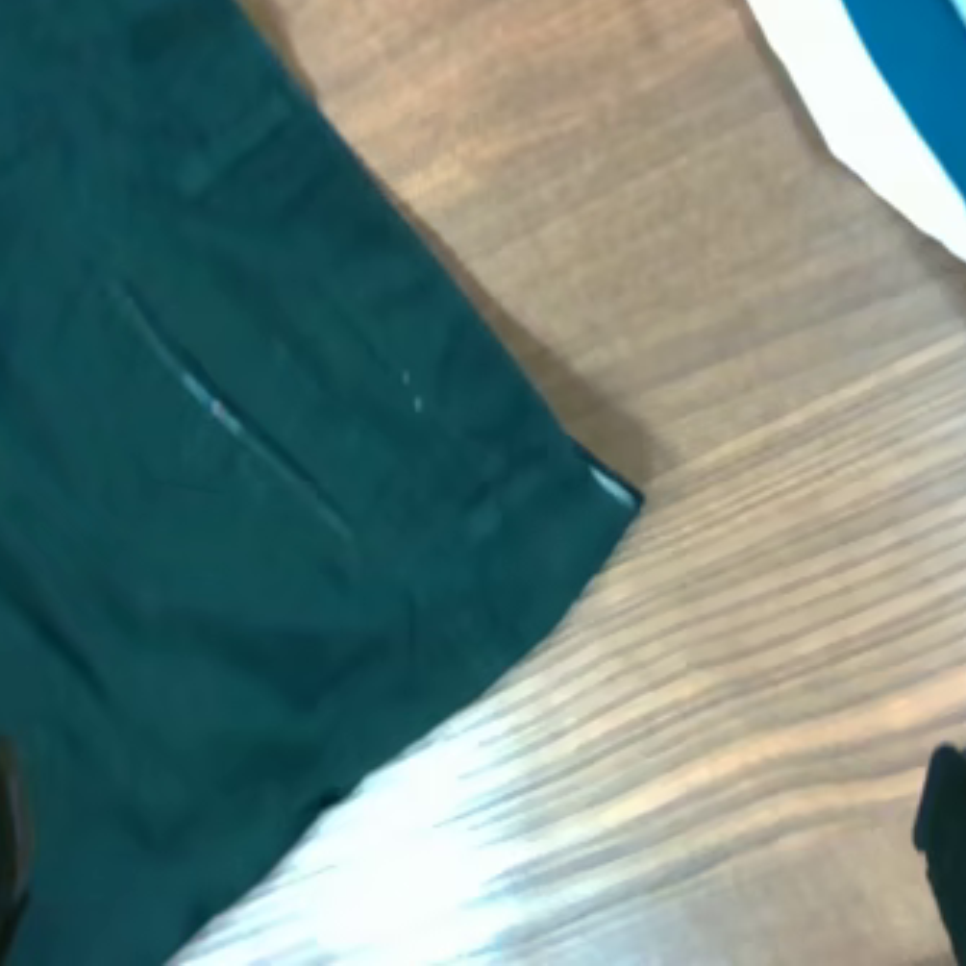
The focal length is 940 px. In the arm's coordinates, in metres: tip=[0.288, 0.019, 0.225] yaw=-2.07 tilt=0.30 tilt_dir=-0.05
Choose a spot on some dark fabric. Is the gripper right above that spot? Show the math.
Dark fabric: at (82, 465)
Going straight down, the gripper lands at: (586, 435)
Error right in the image ≈ -0.194 m
Error up in the image ≈ -0.017 m
Image right, in the arm's axes = (cos(yaw), sin(yaw)) = (cos(-2.07), sin(-2.07)) = (-0.479, -0.878)
Image up, in the arm's axes = (-sin(yaw), cos(yaw)) = (0.878, -0.479)
Move = error right * image right + error up * image up = -0.194 * (-0.479, -0.878) + (-0.017) * (0.878, -0.479) = (0.078, 0.178) m
New position = tip + move = (0.288, 0.019) + (0.078, 0.178) = (0.366, 0.197) m
Length of the move = sqrt(0.078^2 + 0.178^2) = 0.194 m
Lined up (within 0.02 m)? 0.194 >= 0.02, so no
